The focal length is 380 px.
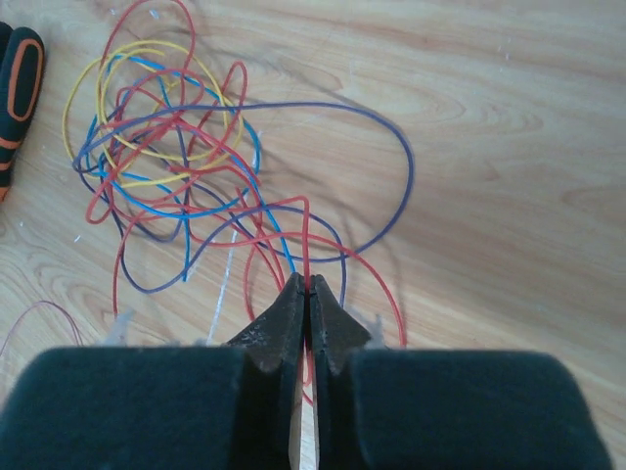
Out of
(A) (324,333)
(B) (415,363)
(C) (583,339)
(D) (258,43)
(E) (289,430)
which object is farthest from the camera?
(D) (258,43)

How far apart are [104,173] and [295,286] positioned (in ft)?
0.634

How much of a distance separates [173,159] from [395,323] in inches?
6.35

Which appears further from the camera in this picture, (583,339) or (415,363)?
(583,339)

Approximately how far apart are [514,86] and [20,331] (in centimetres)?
35.2

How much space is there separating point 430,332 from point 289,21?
0.589ft

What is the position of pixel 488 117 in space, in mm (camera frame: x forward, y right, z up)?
(167, 79, 51)

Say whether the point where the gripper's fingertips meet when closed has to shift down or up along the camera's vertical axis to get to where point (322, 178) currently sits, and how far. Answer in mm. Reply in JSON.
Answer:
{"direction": "up", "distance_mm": 47}

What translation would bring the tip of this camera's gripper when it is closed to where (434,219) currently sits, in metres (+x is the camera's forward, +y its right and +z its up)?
(0.024, 0.063, 0.025)

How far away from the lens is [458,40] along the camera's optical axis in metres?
0.174

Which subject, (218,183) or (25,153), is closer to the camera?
(218,183)

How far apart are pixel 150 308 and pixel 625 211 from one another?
0.244m

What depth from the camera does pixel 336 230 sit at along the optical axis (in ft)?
0.625

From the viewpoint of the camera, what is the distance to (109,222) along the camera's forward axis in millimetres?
252

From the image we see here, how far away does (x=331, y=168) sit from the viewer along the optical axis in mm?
194

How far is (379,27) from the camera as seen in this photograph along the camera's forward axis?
0.190m

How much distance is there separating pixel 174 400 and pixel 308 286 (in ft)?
0.319

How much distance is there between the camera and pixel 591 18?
0.155m

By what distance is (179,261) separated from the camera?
0.745 ft

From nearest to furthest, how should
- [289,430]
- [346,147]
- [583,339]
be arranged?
1. [289,430]
2. [583,339]
3. [346,147]

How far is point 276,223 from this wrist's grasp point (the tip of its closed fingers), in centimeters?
6.0

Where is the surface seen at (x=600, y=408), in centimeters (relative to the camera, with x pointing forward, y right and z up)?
(14.4, 11.1, -6.8)

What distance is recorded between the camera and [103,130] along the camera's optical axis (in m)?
0.259

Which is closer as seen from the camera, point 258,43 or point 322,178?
point 322,178

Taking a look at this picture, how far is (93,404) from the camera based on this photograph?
3.1 centimetres

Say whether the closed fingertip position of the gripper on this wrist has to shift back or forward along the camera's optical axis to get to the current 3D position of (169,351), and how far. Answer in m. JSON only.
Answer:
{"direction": "back", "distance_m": 0.115}

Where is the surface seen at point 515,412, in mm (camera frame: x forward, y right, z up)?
(31, 17, -15)
